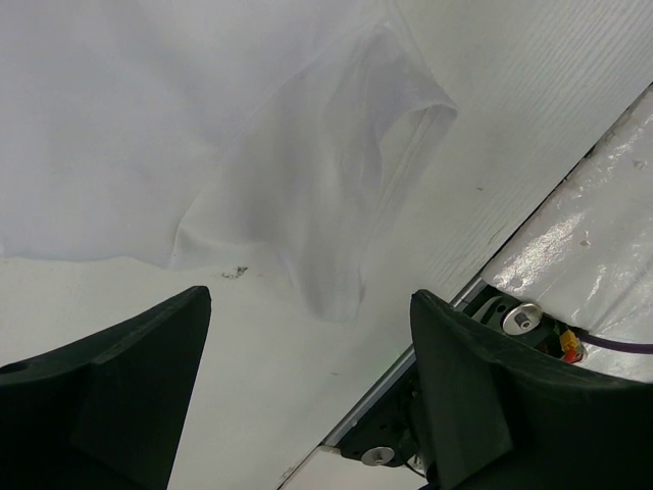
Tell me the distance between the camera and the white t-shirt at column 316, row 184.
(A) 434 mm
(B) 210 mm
(B) 210 mm
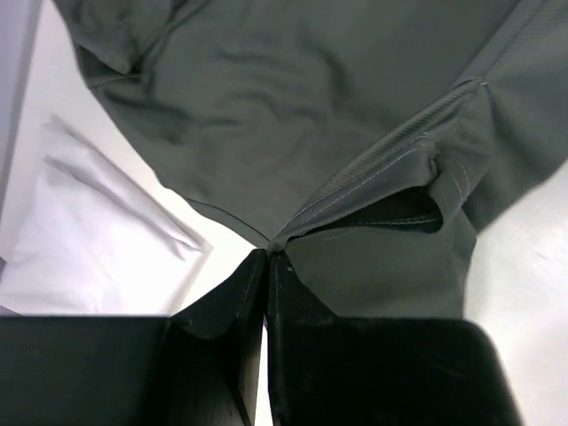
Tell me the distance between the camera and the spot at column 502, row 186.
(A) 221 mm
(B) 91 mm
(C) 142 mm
(A) 221 mm
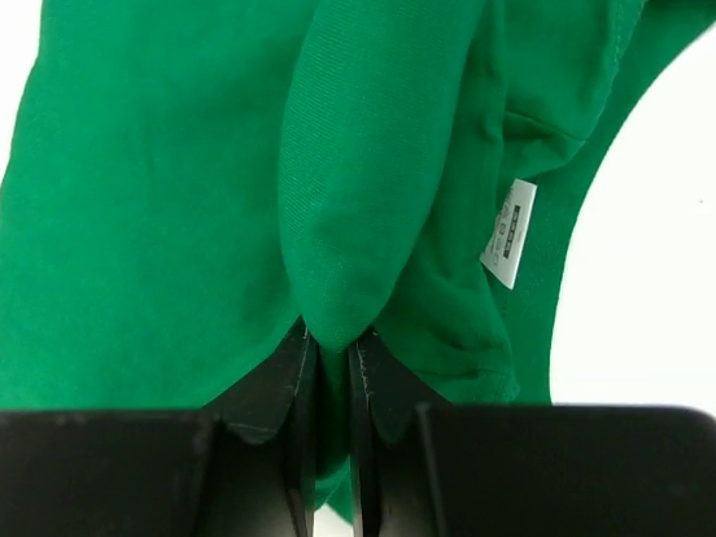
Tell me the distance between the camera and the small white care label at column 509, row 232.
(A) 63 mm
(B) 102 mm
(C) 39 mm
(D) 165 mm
(D) 165 mm
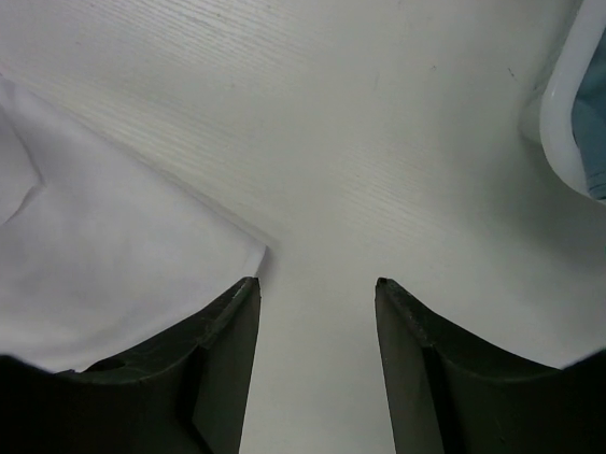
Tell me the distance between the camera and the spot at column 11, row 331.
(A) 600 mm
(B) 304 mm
(B) 304 mm
